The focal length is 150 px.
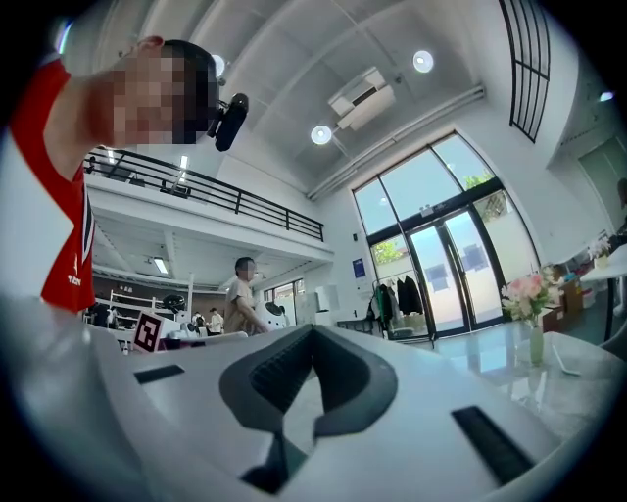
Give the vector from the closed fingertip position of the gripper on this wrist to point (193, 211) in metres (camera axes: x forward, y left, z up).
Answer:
(1.883, 2.022, 0.705)

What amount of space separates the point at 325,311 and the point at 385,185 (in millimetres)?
3766

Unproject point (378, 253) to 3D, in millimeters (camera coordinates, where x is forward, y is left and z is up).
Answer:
(3550, -1583, -72)

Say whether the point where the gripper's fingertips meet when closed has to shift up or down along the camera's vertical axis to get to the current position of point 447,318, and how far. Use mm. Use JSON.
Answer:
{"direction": "down", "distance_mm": 1290}

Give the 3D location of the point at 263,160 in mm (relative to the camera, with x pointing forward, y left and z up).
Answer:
(3944, 1611, 2754)

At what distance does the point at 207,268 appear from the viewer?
13.161 feet

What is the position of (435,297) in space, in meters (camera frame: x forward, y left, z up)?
(2.455, -2.444, -0.961)

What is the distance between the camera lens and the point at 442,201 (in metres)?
2.58

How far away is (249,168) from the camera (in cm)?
370.0

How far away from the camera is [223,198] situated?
8.787 feet

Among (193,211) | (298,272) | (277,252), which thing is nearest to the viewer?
(193,211)

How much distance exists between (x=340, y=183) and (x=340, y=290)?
3303mm

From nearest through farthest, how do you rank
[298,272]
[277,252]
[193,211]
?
1. [193,211]
2. [277,252]
3. [298,272]

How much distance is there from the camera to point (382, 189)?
3.78 meters

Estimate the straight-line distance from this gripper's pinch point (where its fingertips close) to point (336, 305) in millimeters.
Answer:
3857

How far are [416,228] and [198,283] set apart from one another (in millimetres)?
8130

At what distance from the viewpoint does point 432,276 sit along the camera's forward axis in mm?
2583

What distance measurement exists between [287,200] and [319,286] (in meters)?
2.72

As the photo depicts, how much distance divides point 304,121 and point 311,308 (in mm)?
5347

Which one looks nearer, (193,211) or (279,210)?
(193,211)

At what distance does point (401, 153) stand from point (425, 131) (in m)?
0.91

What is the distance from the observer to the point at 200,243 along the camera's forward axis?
2.76 metres

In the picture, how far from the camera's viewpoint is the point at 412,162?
324.4 centimetres

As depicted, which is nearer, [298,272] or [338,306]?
[338,306]

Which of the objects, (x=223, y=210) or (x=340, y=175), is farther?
(x=340, y=175)

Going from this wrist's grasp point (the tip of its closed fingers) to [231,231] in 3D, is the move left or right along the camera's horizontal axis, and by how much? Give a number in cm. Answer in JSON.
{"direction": "left", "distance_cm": 152.1}

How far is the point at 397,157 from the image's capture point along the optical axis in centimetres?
334.0
